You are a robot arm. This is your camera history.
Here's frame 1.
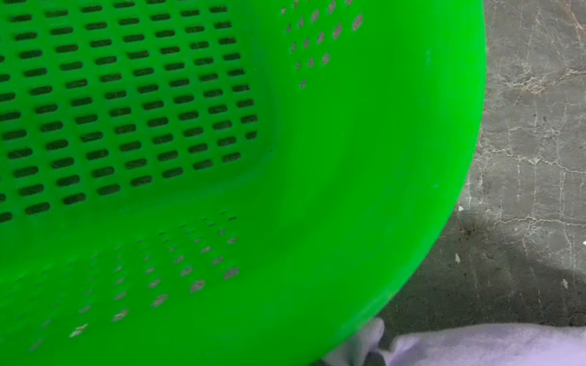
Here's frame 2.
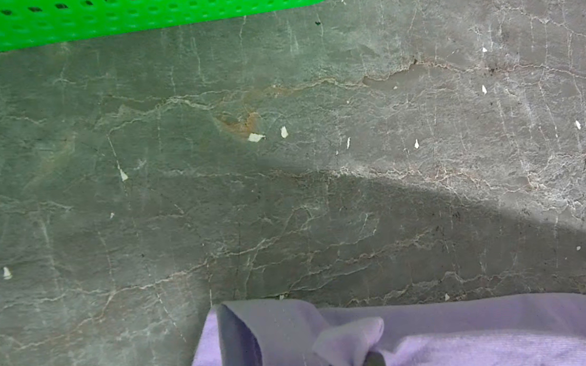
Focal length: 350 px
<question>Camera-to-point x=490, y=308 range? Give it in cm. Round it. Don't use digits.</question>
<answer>Seventeen centimetres.</answer>
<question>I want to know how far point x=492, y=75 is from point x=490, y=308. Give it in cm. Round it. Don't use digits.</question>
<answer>Thirteen centimetres.</answer>
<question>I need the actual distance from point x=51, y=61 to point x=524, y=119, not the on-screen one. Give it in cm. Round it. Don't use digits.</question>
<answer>Twenty-five centimetres.</answer>
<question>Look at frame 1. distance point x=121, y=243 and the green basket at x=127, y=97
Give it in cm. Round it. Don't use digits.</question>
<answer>Five centimetres.</answer>
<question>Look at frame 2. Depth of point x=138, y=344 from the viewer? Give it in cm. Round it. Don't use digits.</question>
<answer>Sixteen centimetres.</answer>
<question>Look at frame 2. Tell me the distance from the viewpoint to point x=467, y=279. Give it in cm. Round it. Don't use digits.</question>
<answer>Eighteen centimetres.</answer>
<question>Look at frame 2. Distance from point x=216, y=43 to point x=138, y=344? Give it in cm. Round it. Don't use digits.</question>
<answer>Thirteen centimetres.</answer>
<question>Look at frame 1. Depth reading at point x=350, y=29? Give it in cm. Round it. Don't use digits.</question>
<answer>Ten centimetres.</answer>
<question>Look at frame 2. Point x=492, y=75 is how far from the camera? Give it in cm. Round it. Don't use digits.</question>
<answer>Twenty centimetres.</answer>
